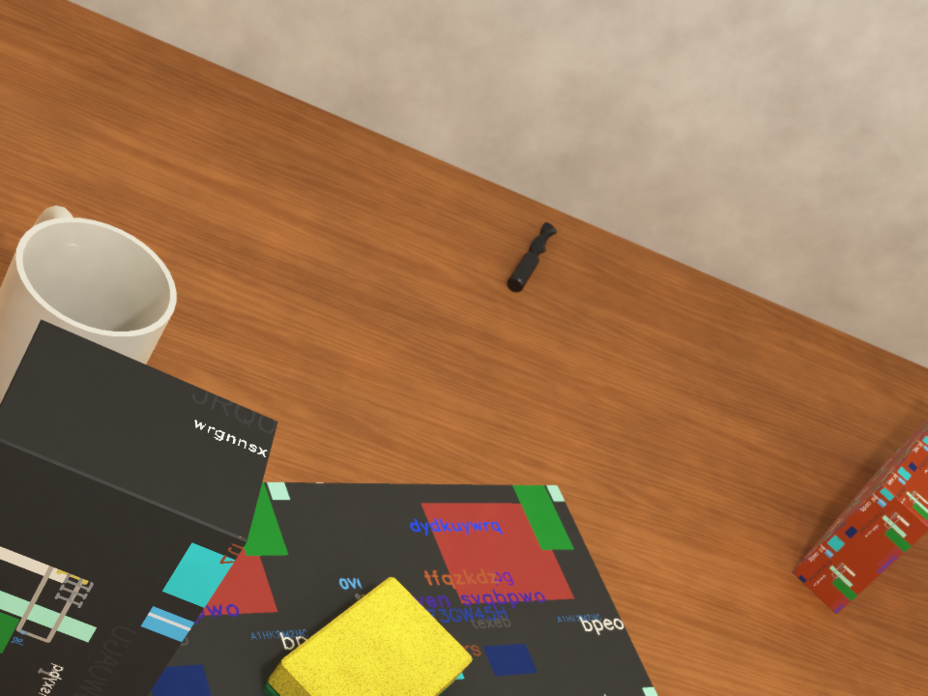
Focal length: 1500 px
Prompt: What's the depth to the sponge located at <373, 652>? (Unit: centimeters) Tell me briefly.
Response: The sponge located at <373, 652> sits 70.4 cm from the camera.

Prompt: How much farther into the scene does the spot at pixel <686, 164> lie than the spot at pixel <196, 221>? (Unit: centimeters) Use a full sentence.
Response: The camera's distance to the spot at pixel <686, 164> is greater than its distance to the spot at pixel <196, 221> by 18.7 cm.

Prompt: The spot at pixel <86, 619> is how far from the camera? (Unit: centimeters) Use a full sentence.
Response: The distance between the lens and the spot at pixel <86, 619> is 56.1 cm.

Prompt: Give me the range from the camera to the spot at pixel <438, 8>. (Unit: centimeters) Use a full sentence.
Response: The scene depth at the spot at pixel <438, 8> is 100.2 cm.

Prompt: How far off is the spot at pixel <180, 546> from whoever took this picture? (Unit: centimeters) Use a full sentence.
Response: In this image, the depth of the spot at pixel <180, 546> is roughly 53.2 cm.

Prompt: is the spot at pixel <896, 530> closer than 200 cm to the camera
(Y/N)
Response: Y

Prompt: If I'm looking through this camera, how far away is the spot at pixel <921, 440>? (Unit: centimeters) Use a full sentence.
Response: From the lens, the spot at pixel <921, 440> is about 95.1 cm away.

